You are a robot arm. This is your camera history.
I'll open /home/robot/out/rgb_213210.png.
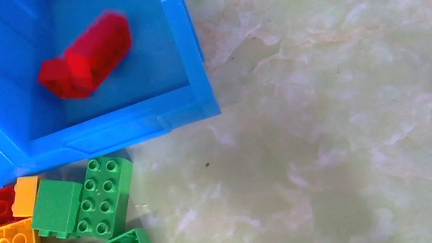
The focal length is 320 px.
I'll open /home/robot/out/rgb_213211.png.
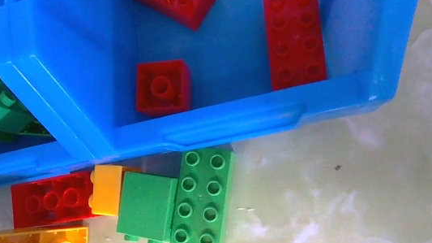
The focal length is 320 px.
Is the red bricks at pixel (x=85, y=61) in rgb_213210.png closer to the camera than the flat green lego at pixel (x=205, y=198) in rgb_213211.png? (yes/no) no
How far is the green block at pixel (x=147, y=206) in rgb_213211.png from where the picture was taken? about 19 cm
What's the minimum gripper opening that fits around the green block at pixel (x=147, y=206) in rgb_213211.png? about 3 cm
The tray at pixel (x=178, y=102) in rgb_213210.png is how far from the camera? about 21 cm
